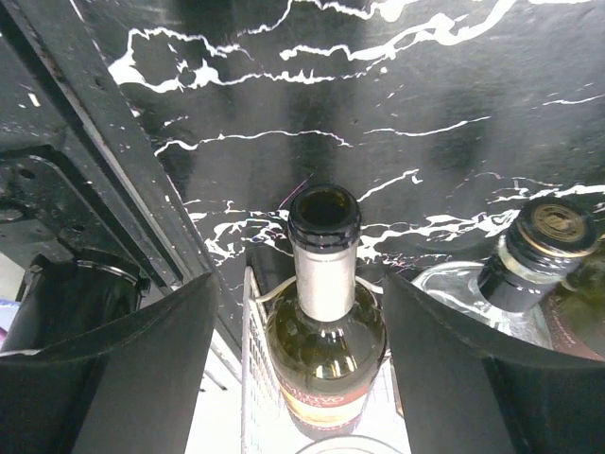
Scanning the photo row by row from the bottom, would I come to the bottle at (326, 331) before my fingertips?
Yes.
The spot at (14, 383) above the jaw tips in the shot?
No.
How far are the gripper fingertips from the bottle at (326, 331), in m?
0.055 m.
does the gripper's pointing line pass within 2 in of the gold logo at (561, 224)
No.
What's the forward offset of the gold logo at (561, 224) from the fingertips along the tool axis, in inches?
0.5 in.
